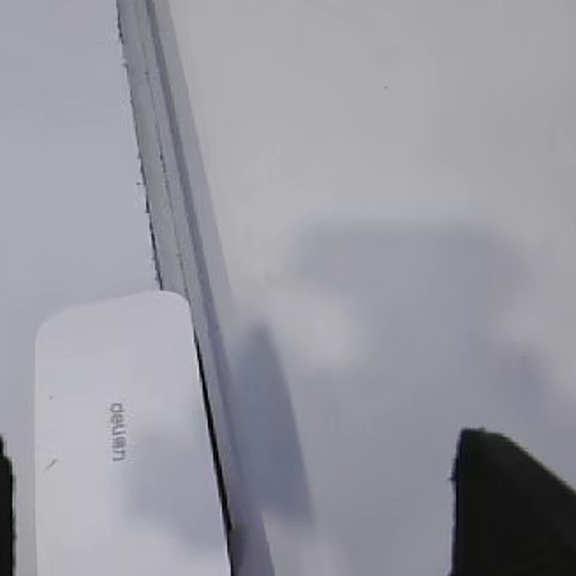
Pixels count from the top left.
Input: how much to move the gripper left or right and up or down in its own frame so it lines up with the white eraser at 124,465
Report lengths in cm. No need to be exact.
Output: 3 centimeters left, then 10 centimeters down
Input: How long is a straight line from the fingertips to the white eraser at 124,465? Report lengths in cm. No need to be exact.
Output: 18 centimeters
